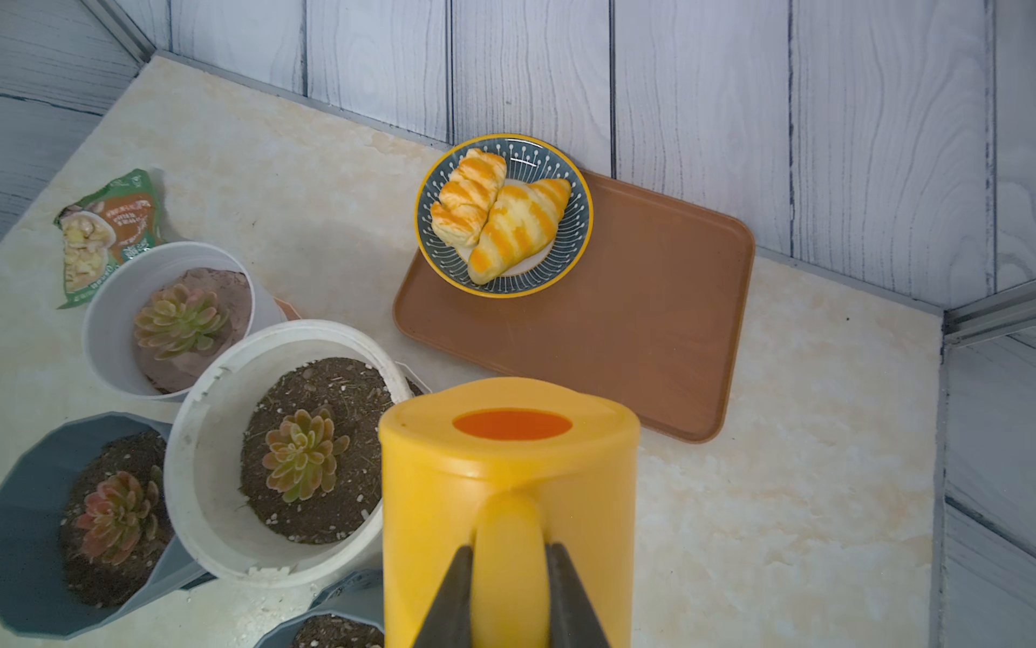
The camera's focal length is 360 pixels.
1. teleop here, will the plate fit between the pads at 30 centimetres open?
Yep
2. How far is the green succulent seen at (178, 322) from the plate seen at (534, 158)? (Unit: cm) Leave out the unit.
38.3
